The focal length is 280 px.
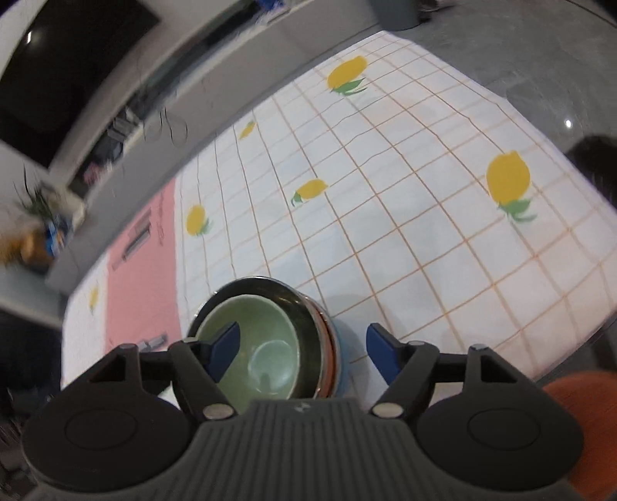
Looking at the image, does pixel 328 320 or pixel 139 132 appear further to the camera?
pixel 139 132

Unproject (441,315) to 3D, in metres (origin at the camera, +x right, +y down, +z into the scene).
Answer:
(0.120, 0.048, 0.229)

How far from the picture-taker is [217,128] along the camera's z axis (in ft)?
4.868

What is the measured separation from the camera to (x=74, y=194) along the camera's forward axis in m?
1.610

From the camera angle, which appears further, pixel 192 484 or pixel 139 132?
pixel 139 132

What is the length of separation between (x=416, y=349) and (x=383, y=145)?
0.969ft

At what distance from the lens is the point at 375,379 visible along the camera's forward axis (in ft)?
0.778

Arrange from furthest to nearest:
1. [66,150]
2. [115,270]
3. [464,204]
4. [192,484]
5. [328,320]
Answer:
1. [66,150]
2. [115,270]
3. [464,204]
4. [328,320]
5. [192,484]

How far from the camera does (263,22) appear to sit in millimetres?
1139

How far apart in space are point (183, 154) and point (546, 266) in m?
1.739

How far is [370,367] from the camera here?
0.802 ft

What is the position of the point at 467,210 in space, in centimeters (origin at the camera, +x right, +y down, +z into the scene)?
(16.0, -4.8, 24.8)

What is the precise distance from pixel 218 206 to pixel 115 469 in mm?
447

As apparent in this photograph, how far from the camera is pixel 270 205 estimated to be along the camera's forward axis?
387 millimetres

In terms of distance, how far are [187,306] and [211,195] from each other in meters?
0.197

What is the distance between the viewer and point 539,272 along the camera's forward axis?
0.191 metres

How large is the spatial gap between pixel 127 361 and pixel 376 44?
23.26 inches

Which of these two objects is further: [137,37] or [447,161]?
[137,37]

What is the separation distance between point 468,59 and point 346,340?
1188 millimetres

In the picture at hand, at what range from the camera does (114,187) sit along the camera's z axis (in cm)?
150.2

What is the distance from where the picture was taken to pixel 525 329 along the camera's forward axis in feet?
0.598

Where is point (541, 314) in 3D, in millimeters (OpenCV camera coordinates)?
(200, 46, 178)

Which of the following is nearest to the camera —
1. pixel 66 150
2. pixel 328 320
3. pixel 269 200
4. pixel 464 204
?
pixel 328 320
